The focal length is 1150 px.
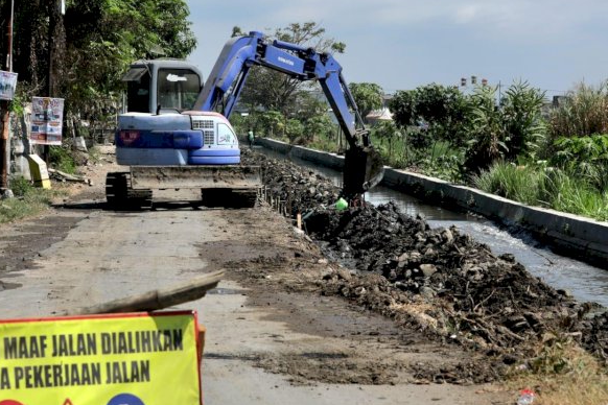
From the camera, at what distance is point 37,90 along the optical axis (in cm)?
3251

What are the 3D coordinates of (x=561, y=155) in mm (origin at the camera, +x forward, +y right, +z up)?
(29354, 6549, 1209)

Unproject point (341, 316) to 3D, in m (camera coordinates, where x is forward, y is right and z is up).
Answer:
(11.72, 0.38, -1.17)

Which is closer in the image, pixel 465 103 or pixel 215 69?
pixel 215 69

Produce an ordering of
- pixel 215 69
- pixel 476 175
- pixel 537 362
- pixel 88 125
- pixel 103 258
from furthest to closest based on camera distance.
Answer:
pixel 88 125 → pixel 476 175 → pixel 215 69 → pixel 103 258 → pixel 537 362

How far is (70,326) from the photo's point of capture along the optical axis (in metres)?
5.17

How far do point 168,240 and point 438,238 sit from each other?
4.97 meters

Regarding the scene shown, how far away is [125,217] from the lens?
22.8 m

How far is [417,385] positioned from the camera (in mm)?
8678

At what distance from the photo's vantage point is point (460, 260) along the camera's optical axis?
17.7 metres

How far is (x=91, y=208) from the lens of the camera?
2507 centimetres

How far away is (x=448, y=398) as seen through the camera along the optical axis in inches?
325

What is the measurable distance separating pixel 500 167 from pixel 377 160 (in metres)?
6.85

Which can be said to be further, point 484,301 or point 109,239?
point 109,239

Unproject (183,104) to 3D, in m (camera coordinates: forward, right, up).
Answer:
(26.46, -2.79, 2.25)

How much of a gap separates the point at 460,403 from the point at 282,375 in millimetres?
1504

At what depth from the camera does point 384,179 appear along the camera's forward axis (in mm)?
43975

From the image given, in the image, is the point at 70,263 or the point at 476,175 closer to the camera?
the point at 70,263

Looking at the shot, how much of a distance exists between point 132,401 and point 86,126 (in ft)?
146

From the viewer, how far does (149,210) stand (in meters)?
24.9

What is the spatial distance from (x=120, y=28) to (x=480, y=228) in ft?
70.3

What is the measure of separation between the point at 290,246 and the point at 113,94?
1208 inches

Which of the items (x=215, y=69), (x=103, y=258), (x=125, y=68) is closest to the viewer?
(x=103, y=258)
